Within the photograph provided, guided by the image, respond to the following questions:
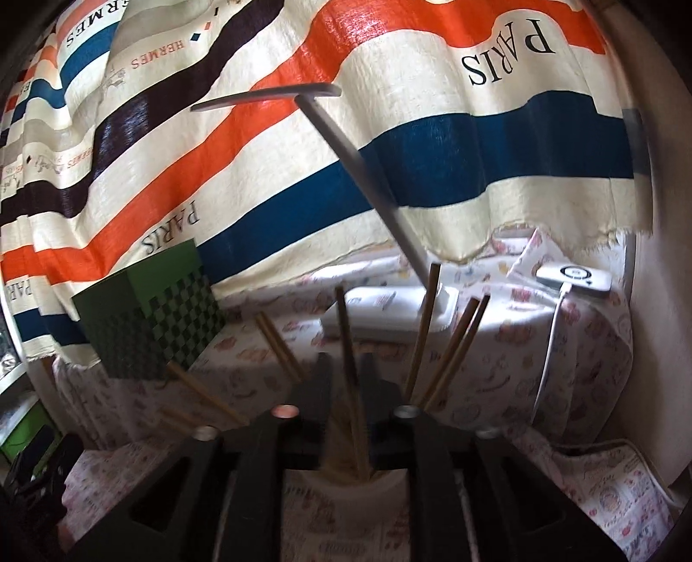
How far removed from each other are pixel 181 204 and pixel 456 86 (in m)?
0.38

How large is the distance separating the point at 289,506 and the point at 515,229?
1.519ft

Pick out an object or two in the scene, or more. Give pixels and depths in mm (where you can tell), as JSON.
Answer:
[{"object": "cable", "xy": [552, 339]}, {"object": "white holder", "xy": [347, 483], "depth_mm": 150}]

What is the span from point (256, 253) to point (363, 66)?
0.841 feet

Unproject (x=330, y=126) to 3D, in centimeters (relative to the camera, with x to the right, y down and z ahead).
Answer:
(-1.4, -14.6, 20.2)

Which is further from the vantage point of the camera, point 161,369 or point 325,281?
point 325,281

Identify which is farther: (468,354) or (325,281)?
(325,281)

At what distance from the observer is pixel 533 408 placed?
0.24 metres

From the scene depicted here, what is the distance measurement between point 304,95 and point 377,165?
0.10 metres

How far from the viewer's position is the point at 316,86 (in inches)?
7.38

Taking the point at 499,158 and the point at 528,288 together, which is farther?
the point at 528,288

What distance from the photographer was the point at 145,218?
0.30 m

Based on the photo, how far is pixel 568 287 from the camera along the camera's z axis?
206mm

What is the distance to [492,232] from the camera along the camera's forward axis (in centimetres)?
20.1

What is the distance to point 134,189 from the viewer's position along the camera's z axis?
260 mm

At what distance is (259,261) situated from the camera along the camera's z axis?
0.34m

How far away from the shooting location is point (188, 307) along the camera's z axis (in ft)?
0.93

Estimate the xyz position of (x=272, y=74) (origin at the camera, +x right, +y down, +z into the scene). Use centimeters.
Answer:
(-8.4, -24.8, 21.9)
